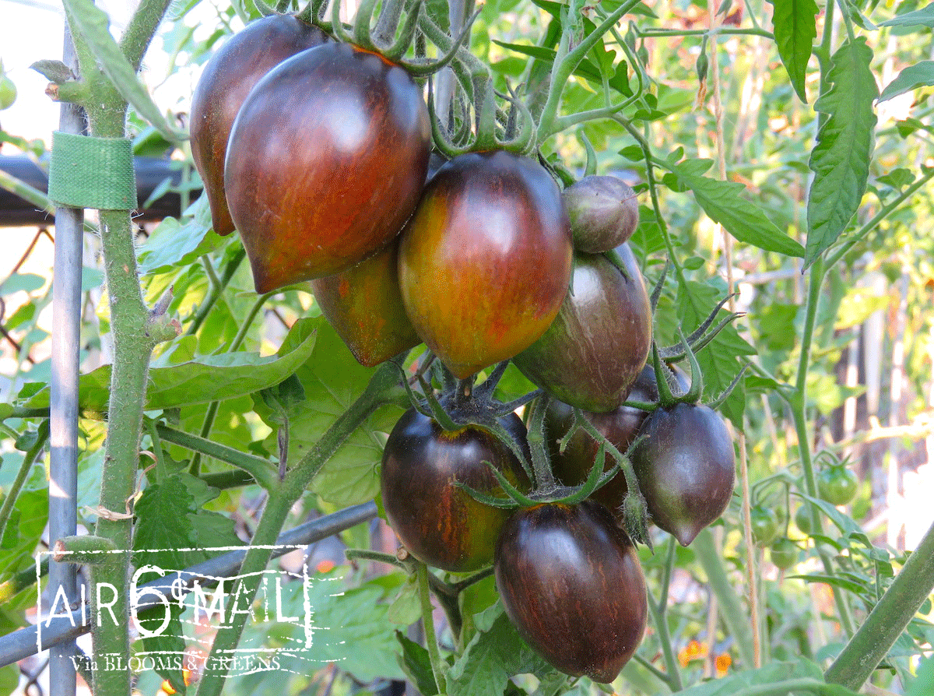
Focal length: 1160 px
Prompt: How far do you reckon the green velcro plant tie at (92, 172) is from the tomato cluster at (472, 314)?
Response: Around 8.0 cm.

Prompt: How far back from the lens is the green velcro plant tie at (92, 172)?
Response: Maybe 22.1 cm.

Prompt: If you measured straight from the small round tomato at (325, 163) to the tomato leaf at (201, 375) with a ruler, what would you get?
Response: Roughly 7.5 cm.

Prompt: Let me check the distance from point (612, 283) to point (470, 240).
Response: The distance is about 3.5 cm.

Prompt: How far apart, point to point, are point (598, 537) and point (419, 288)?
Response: About 6.4 cm.

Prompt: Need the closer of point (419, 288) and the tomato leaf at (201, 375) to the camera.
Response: Going with point (419, 288).

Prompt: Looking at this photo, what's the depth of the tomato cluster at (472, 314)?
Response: 20.1 cm from the camera.

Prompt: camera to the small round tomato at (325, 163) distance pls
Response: 19.1 cm.

